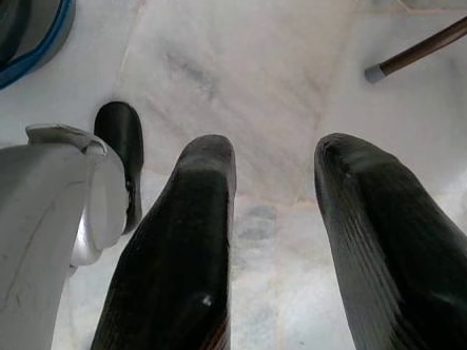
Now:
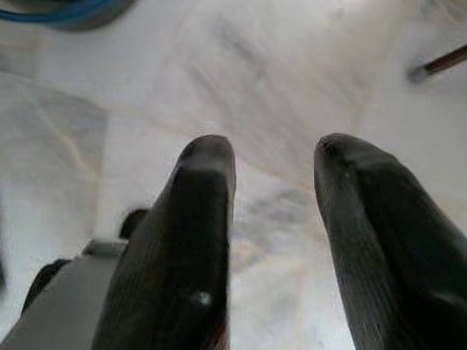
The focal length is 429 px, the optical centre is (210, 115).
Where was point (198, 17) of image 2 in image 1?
[139, 41]
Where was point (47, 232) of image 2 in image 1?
hidden
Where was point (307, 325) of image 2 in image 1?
[288, 329]
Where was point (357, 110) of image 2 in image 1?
[317, 115]
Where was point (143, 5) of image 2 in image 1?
[77, 36]
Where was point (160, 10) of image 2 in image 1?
[96, 39]
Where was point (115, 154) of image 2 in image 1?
hidden
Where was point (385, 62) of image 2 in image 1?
[340, 62]
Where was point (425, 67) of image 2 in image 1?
[382, 67]
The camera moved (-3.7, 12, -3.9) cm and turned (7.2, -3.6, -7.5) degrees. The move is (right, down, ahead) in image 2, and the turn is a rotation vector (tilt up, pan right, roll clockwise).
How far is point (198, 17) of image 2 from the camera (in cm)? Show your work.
Same point in image 1: (139, 41)
Lens distortion: small
With the camera's turn undone = (139, 41) rotated by (-7.2, 3.6, 7.5) degrees = (174, 89)
Shift in y = 89 - 17 = 72 px
Pixels from centre = 89 - 115 = -26 px
Depth = (focal length × move down - pixels from centre × move ahead) / shift = (429 × 12 - (-26) × (-3.9)) / 72 = (5148 - 101.4) / 72 = 5046.6 / 72 = 70.1 cm
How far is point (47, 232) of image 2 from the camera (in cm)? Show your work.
Same point in image 1: hidden, so can't triangulate
Depth by eye ≈ 67.5 cm
